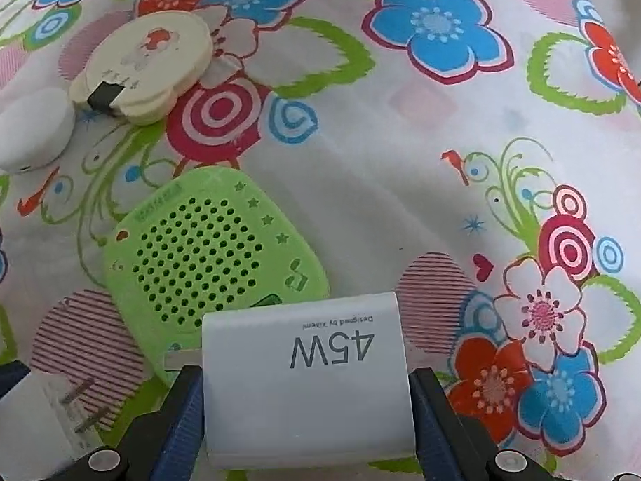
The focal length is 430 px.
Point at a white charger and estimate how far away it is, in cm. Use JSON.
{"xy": [301, 383], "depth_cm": 11.0}
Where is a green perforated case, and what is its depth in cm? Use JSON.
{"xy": [204, 245], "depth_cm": 16.0}
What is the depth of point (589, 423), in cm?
13.1
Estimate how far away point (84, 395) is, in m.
0.151
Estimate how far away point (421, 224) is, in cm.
16.3
